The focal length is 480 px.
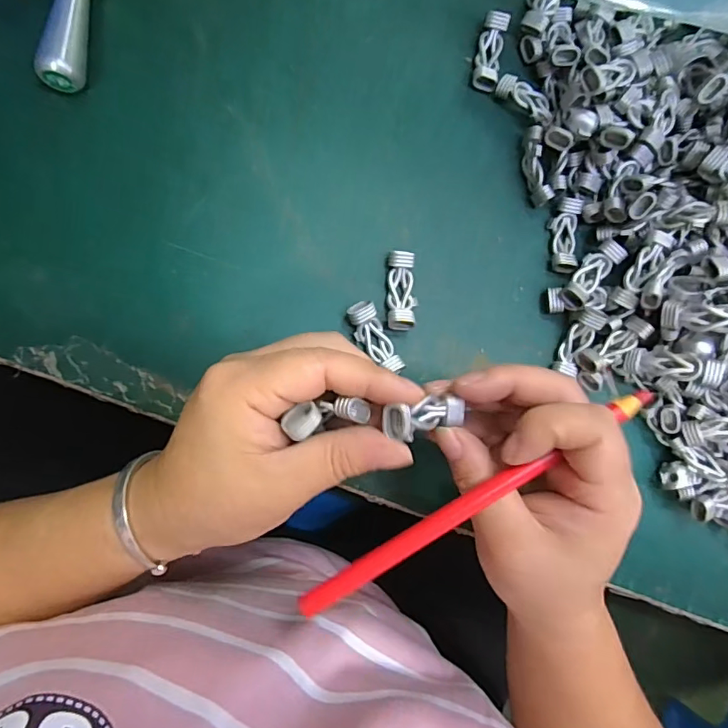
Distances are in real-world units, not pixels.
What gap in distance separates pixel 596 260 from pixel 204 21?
0.264m

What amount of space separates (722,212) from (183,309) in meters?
0.299

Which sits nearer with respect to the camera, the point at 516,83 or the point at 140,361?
the point at 140,361

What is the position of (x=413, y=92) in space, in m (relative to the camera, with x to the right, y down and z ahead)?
(0.030, -0.163, 0.287)

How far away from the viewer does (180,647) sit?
0.193m

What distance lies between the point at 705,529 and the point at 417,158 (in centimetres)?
29.2

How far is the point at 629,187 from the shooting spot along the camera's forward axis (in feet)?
0.947

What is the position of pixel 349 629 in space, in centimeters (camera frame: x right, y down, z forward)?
(-0.8, 13.8, 25.6)

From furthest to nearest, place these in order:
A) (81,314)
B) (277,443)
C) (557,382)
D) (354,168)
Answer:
(354,168), (81,314), (557,382), (277,443)

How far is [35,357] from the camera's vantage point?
0.801 ft

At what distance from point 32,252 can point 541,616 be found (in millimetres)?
304

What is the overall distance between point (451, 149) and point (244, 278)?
14.7 centimetres

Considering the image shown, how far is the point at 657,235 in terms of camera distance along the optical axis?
11.30 inches

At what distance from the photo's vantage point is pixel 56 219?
0.250 m

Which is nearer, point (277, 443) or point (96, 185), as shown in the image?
point (277, 443)

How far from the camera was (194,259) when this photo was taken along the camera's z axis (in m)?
0.260

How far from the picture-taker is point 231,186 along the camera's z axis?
0.870 ft

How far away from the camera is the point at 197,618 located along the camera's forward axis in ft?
0.704

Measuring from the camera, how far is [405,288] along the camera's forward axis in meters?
0.280

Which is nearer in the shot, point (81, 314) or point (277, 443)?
point (277, 443)

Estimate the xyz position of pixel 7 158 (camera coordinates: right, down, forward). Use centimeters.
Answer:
(-19.0, -11.0, 24.7)

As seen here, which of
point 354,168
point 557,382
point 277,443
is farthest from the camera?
point 354,168

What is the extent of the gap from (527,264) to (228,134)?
0.630 ft
